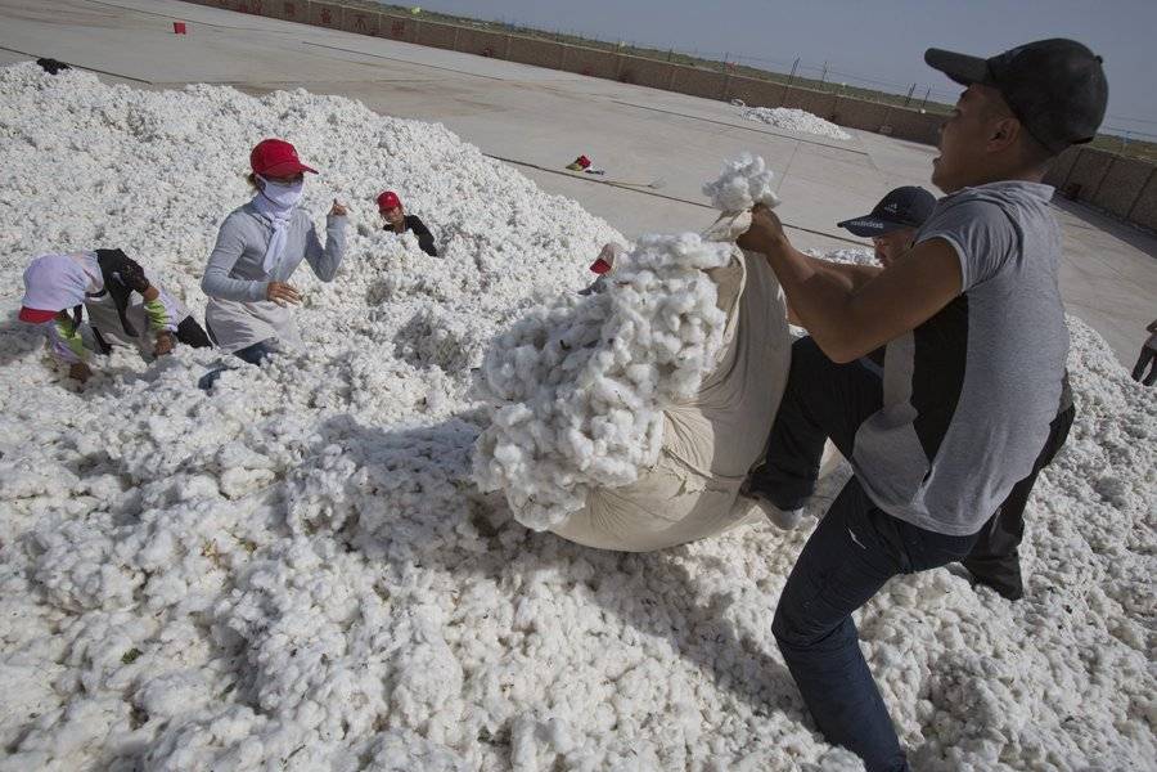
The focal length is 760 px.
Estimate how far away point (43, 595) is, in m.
1.468
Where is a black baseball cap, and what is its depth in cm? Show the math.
Position in the image: (1039, 86)
Edge pixels: (924, 52), (1103, 108)
Apparent size = sqrt((1103 - 924)^2 + (108 - 52)^2) = 188 px
Real size: about 29.1 cm
Depth = focal length * real size / apparent size = 760 * 29.1 / 188 = 117.6 cm
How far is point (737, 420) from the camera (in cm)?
152.6
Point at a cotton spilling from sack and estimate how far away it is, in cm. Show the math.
Position in the image: (598, 380)
Edge pixels: (503, 488), (714, 243)
Apparent size = sqrt((714 - 503)^2 + (488 - 243)^2) = 323 px
Real size: about 58.7 cm
Depth = focal length * real size / apparent size = 760 * 58.7 / 323 = 138.1 cm
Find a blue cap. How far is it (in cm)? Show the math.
Position in the image: (894, 212)
Edge pixels: (845, 229), (935, 197)
Apparent size = sqrt((935 - 845)^2 + (229 - 197)^2) = 96 px
Real size: about 25.6 cm
Depth = focal length * real size / apparent size = 760 * 25.6 / 96 = 202.7 cm
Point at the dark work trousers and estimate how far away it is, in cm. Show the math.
Position in the image: (1009, 521)
Edge pixels: (986, 583), (1068, 405)
Apparent size = sqrt((1068 - 986)^2 + (583 - 405)^2) = 196 px
Real size: about 42.3 cm
Depth = focal length * real size / apparent size = 760 * 42.3 / 196 = 164.0 cm
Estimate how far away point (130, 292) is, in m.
2.527
